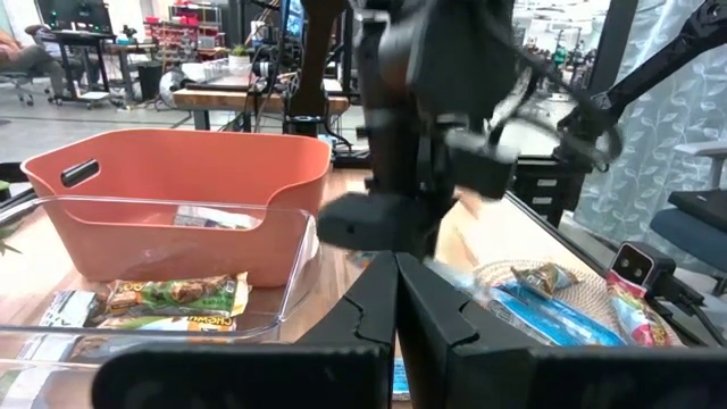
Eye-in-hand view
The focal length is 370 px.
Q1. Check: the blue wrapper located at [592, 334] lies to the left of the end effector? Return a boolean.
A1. false

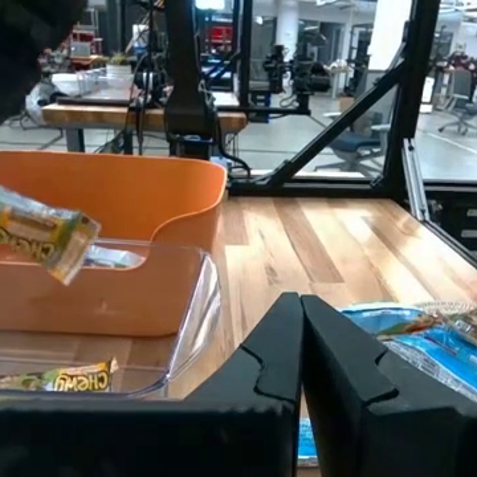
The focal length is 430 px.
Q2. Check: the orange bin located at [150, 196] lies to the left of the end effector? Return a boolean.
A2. true

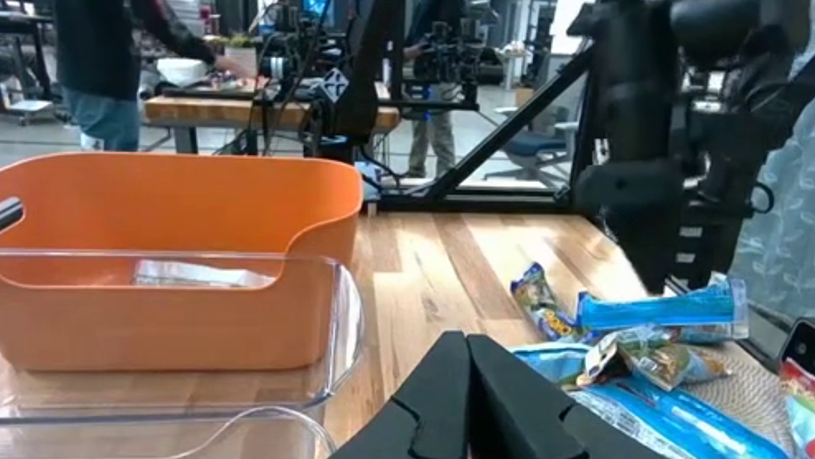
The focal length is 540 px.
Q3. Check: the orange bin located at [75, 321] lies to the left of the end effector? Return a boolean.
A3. true

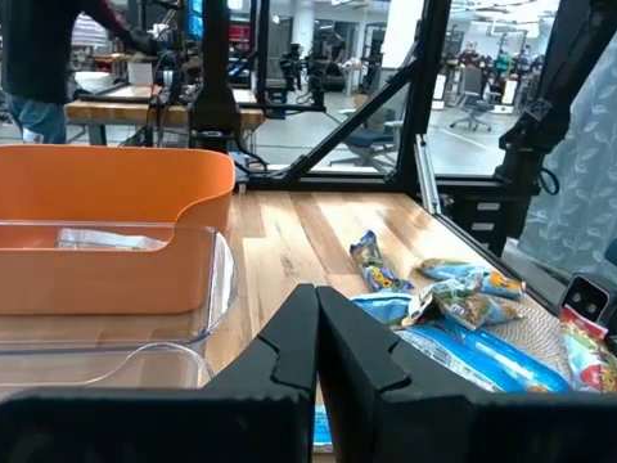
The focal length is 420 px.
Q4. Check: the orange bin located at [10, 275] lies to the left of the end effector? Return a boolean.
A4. true

